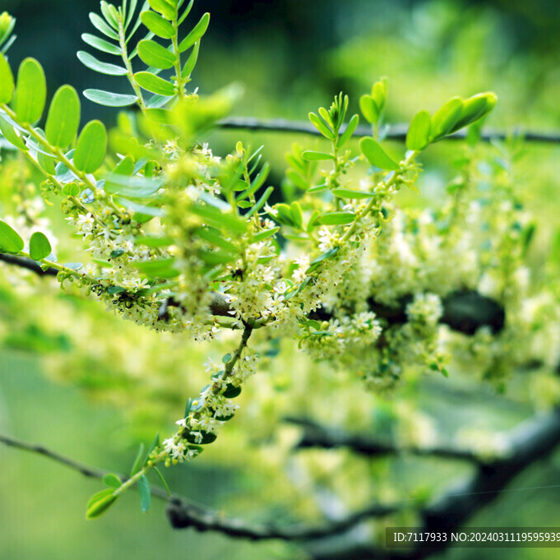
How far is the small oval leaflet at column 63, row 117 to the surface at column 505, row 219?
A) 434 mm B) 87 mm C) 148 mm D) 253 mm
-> C
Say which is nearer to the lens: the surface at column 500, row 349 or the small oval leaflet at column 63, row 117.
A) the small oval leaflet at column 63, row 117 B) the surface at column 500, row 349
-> A
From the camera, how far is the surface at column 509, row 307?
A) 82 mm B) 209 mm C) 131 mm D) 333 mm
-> B
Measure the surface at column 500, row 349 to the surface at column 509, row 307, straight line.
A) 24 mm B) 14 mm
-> B
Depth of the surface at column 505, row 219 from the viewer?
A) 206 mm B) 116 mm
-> A
